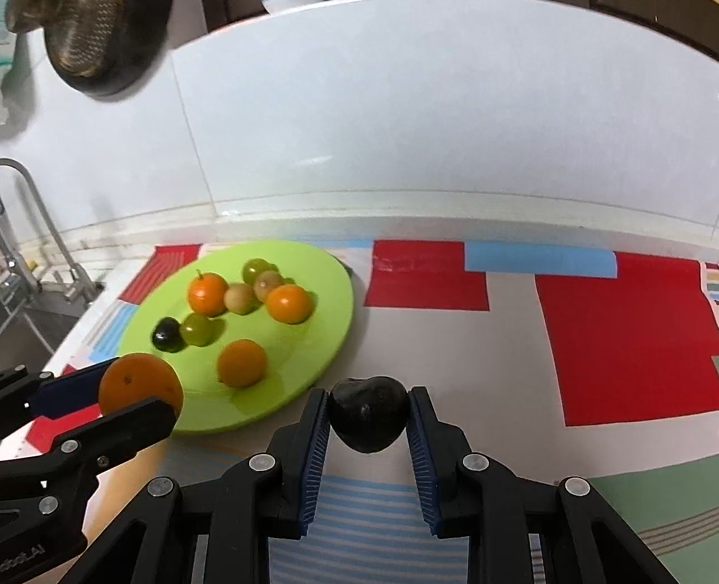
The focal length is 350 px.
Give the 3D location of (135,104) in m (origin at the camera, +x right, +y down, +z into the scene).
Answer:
(-0.258, -0.218, 0.291)

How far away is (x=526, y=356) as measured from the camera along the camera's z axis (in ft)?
0.75

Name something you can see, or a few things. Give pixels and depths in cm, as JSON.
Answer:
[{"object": "dark plum", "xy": [369, 414], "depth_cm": 10.6}, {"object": "counter", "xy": [475, 351], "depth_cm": 23.9}, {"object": "patterned cloth", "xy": [637, 345], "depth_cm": 21.1}]

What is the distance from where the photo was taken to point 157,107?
293 millimetres

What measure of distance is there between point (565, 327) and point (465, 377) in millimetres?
99

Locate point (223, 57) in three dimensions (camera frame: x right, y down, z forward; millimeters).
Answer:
(-128, -222, 251)

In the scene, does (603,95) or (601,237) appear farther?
(601,237)

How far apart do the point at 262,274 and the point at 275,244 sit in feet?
0.21

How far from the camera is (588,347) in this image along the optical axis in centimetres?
22.2

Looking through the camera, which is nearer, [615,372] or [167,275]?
[615,372]

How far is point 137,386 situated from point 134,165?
362 mm

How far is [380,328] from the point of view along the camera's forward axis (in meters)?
0.27

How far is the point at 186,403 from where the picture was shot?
0.724 ft

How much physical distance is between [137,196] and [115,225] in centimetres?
8.6

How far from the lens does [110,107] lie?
0.29 metres

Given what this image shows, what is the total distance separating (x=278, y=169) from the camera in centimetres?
32.7

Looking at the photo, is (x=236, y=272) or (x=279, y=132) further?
(x=236, y=272)

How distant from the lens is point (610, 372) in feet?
0.66
